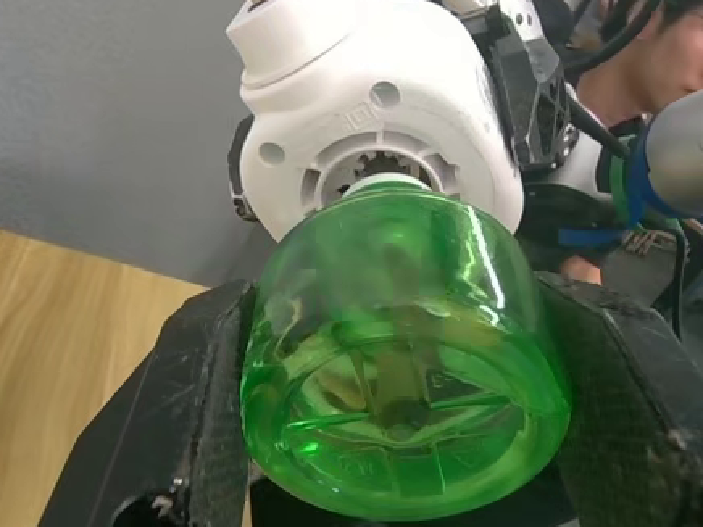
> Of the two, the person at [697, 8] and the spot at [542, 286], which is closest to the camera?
The spot at [542, 286].
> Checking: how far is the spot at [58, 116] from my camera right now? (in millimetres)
662 millimetres.
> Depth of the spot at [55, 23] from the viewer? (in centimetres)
60.5 centimetres.
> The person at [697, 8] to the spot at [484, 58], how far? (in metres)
0.823 metres.
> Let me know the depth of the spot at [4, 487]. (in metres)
0.330 metres.
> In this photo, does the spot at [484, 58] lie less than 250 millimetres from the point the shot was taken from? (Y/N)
Y.
